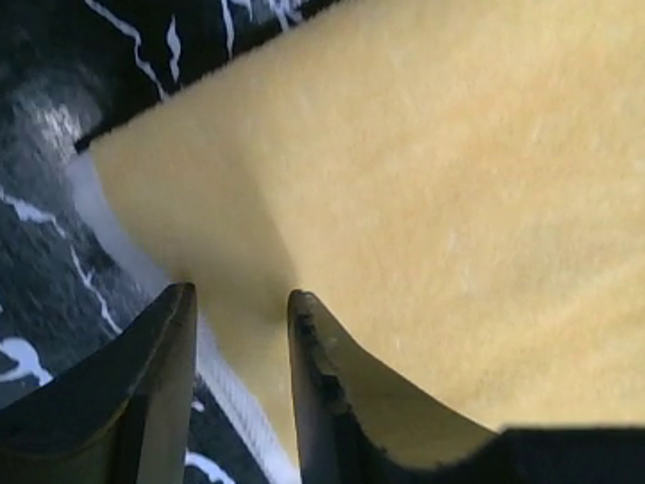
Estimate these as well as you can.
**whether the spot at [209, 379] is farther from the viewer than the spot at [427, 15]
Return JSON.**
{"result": true}

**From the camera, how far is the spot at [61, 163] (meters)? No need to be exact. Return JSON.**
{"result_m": 0.15}

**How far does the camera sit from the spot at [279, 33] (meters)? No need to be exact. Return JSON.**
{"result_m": 0.15}

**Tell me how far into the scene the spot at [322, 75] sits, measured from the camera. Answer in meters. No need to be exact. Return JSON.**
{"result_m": 0.14}

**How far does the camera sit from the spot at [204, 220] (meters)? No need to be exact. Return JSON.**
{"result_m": 0.15}

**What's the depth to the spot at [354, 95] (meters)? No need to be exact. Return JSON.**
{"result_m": 0.15}

